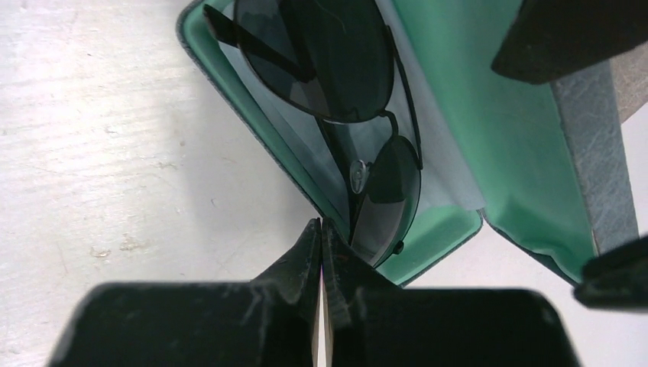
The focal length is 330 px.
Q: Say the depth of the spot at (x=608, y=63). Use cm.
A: about 7.1cm
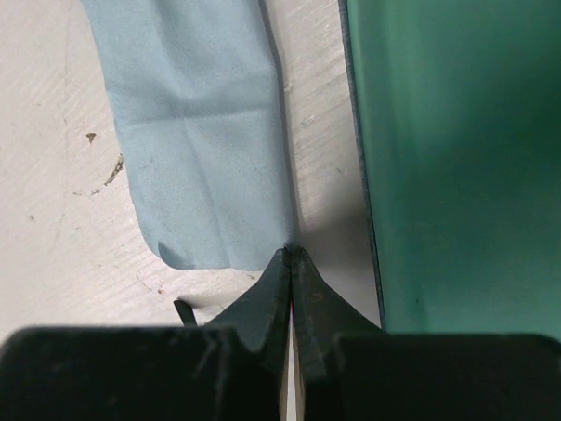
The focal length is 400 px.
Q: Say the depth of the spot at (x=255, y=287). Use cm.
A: about 10.3cm
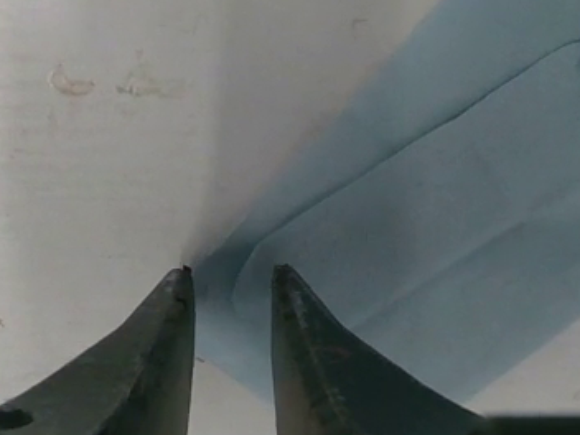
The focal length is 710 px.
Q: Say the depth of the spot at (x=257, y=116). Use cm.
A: about 14.0cm
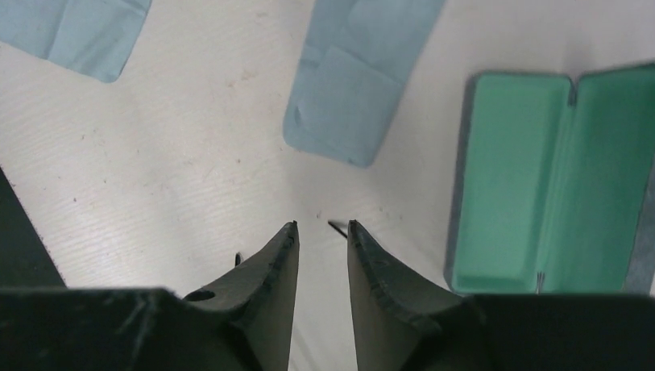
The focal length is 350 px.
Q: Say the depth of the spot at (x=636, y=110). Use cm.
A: about 18.4cm
